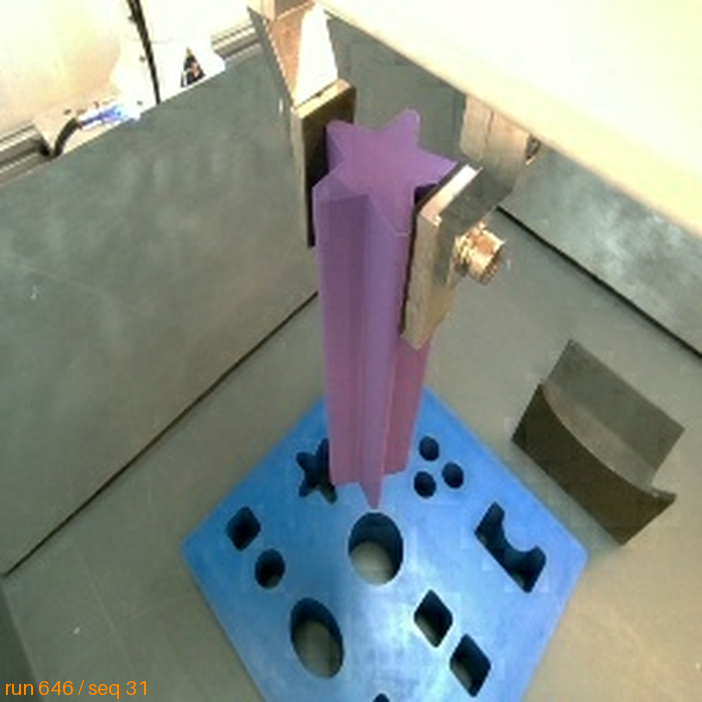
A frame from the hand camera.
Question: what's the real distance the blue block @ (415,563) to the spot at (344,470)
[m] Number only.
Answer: 0.138

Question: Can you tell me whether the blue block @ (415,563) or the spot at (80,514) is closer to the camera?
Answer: blue block @ (415,563)

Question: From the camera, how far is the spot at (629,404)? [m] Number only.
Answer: 0.435

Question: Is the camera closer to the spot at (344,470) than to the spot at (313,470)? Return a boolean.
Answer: True

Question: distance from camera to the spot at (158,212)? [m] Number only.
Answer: 0.411

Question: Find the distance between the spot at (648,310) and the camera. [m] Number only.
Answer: 0.525

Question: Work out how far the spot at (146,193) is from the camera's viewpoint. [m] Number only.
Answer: 0.406

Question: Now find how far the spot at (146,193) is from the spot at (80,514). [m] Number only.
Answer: 0.231

